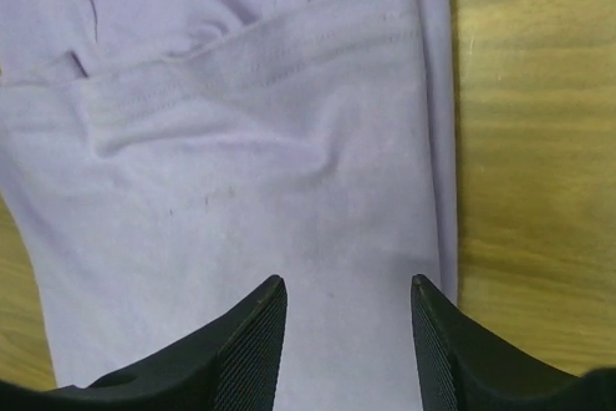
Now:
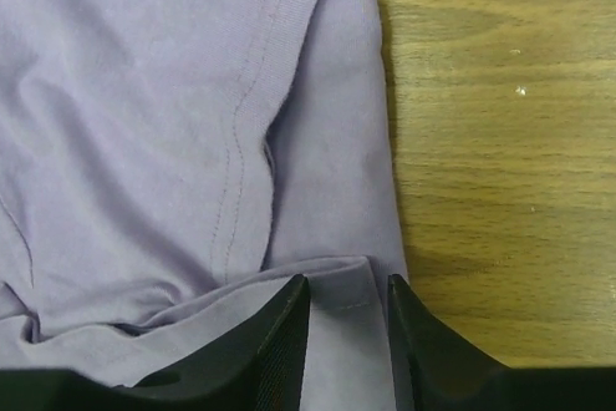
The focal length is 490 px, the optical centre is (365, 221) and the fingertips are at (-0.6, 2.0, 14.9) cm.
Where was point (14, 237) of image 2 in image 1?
out of view
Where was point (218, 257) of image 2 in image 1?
out of view
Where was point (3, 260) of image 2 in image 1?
[70, 25]
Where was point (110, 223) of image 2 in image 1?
out of view
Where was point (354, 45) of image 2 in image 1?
out of view
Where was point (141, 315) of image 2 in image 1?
[191, 45]
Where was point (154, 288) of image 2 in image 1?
[206, 25]
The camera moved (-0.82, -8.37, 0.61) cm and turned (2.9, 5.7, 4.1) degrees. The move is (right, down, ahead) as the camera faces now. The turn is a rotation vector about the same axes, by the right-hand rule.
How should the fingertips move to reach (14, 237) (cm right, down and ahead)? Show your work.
In image 1: out of view, so can't triangulate
Depth by eye ≈ 19.8 cm
Right of the camera ≈ -14.4 cm
Down from the camera ≈ 0.6 cm
From the fingertips = (right, down, depth) − fingertips = (-14.4, 0.6, 19.8) − (-0.6, 2.0, 14.9) = (-13.8, -1.4, 4.9) cm
If I closed now, would that point be between the fingertips? no
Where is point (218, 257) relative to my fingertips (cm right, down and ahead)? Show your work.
In image 1: out of view, so can't triangulate
Depth by eye ≈ 17.2 cm
Right of the camera = (x − centre x) × depth / focal length = (218 − 365) × 17.2 / 490 = -5.2 cm
Down from the camera = (y − centre y) × depth / focal length = (257 − 221) × 17.2 / 490 = 1.3 cm
From the fingertips = (right, down, depth) − fingertips = (-5.2, 1.3, 17.2) − (-0.6, 2.0, 14.9) = (-4.6, -0.7, 2.3) cm
If I closed now, would that point be between the fingertips? no
